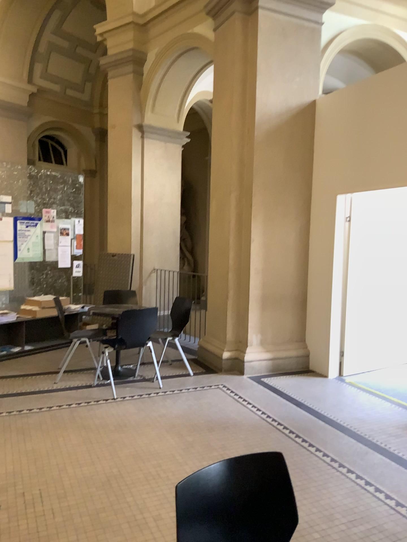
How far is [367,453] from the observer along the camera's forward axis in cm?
316

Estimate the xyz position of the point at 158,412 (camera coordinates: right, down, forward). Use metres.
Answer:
(-0.38, 1.21, 3.79)

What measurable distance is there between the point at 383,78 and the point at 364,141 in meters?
0.59

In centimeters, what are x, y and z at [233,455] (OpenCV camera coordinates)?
(20, 129, 313)

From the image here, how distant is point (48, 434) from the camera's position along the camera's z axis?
3.33 metres

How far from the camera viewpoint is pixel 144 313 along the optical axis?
13.8ft

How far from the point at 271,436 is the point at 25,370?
2725 mm

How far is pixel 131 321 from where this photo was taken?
13.8 ft

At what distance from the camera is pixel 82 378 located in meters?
4.55

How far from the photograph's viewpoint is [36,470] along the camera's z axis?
282 centimetres

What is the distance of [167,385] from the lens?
450cm

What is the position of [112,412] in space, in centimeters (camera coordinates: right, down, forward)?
(-77, 120, 375)

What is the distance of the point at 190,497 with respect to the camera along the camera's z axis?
127 centimetres

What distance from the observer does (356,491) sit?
8.77 ft

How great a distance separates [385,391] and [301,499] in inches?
82.1

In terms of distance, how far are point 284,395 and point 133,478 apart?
1945 millimetres
